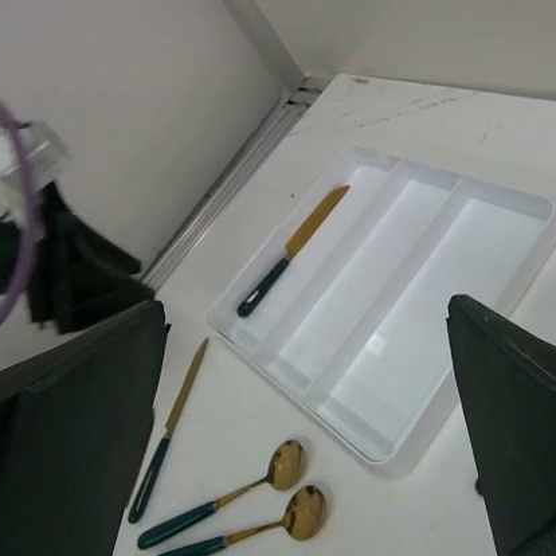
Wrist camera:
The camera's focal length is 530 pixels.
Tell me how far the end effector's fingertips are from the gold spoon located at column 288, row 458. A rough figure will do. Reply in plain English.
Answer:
The separation between the fingertips and the gold spoon located at column 288, row 458 measures 35 cm.
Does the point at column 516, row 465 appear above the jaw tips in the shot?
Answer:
No.
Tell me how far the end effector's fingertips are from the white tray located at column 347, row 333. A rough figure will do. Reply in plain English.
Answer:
The separation between the fingertips and the white tray located at column 347, row 333 measures 38 cm.
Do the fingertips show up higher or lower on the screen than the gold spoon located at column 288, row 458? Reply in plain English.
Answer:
In the picture, the fingertips appear higher than the gold spoon located at column 288, row 458.
